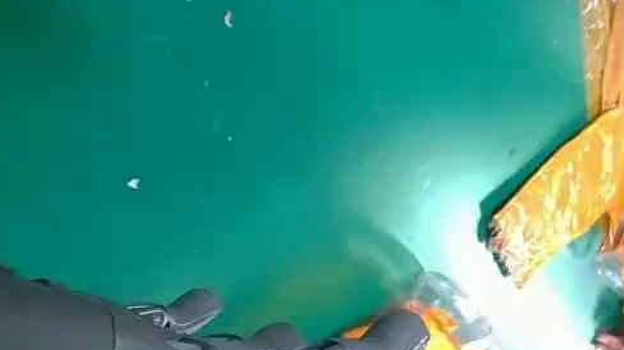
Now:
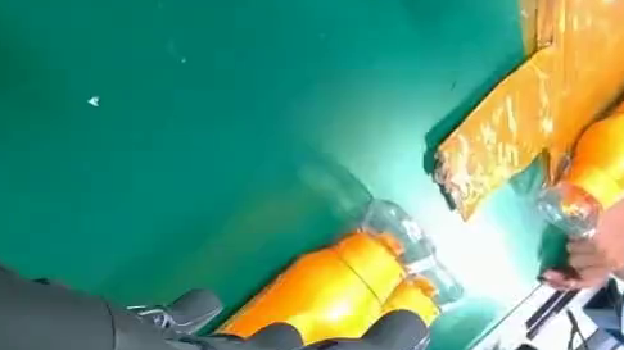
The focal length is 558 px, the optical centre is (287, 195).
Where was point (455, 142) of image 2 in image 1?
[511, 210]
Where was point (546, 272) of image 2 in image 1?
[601, 336]
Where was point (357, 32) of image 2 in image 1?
[413, 102]
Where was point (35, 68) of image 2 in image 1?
[74, 152]
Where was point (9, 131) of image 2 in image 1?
[44, 216]
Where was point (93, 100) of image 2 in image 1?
[133, 183]
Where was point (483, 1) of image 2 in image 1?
[546, 65]
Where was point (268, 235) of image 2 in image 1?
[312, 309]
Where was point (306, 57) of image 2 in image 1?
[358, 129]
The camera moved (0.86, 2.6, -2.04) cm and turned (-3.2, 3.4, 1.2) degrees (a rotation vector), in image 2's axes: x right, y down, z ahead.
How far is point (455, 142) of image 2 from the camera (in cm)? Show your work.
In image 1: (511, 210)
Lens distortion: small
With the camera's turn undone = (511, 210) rotated by (3.2, -3.4, -1.2) degrees = (473, 175)
Parallax in y = 175 − 142 = 33 px
Pixels from centre = 175 − 195 = -20 px
Depth = (focal length × move down − pixels from centre × move ahead) ÷ parallax = (558 × 2.6 − (-20) × (-2.04)) ÷ 33 = (1450.8 − 40.8) ÷ 33 = 1410 ÷ 33 = 42.7 cm
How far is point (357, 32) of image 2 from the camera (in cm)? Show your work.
In image 1: (413, 102)
Lens distortion: small
With the camera's turn undone = (413, 102) rotated by (3.2, -3.4, -1.2) degrees = (378, 69)
Parallax in y = 69 − 32 = 37 px
Pixels from centre = 69 − 195 = -126 px
Depth = (focal length × move down − pixels from centre × move ahead) ÷ parallax = (558 × 2.6 − (-126) × (-2.04)) ÷ 37 = (1450.8 − 257.04) ÷ 37 = 1193.76 ÷ 37 = 32.3 cm
